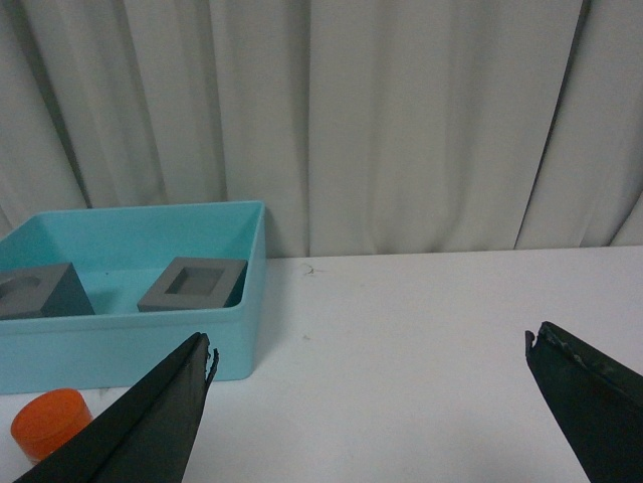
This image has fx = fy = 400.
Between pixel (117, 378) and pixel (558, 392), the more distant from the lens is pixel (117, 378).
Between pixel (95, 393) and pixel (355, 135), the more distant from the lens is pixel (355, 135).
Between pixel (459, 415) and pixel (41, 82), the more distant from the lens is pixel (41, 82).
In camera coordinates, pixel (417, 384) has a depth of 0.411 m.
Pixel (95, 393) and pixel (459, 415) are 0.366 m apart.
